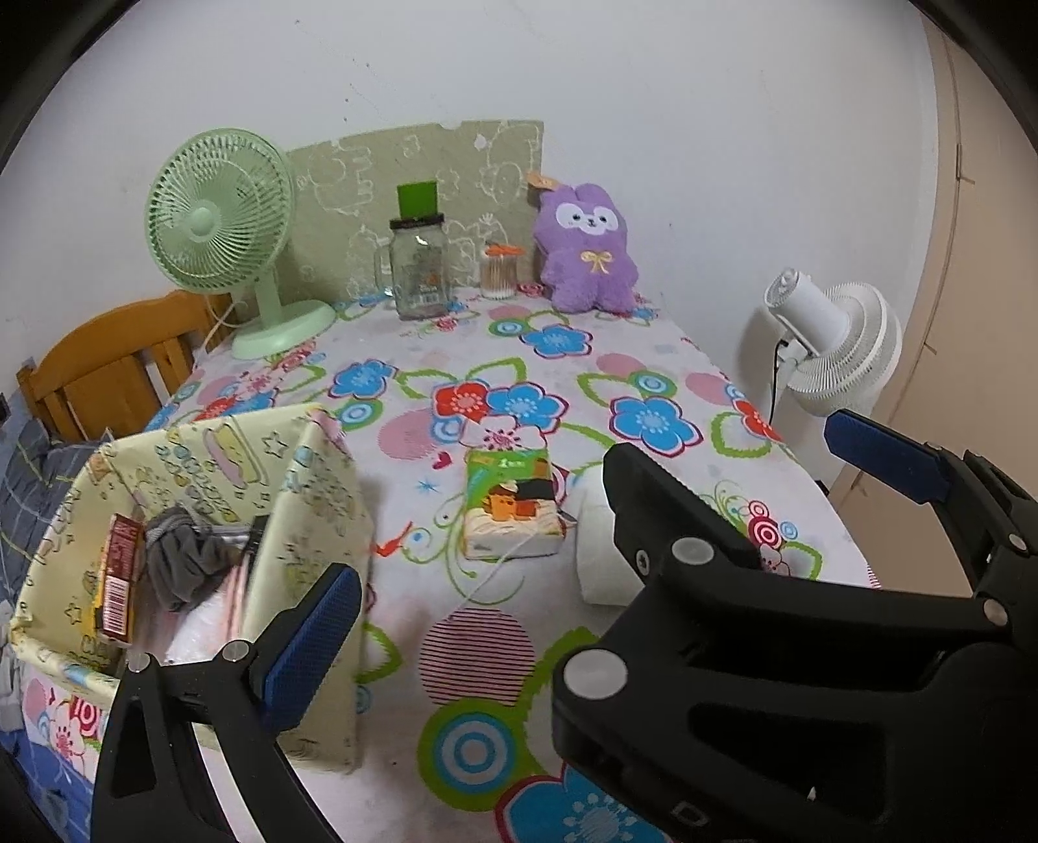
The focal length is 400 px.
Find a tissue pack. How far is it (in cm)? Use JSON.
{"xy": [513, 513], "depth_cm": 22.0}
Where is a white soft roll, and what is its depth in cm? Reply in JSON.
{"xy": [593, 552], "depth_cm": 20.2}
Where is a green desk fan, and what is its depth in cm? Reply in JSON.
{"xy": [220, 227], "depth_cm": 29.4}
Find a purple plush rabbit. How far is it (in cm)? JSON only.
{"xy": [586, 250], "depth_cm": 48.2}
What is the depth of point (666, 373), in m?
0.395
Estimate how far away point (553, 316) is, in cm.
50.2
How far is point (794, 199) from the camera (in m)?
0.535
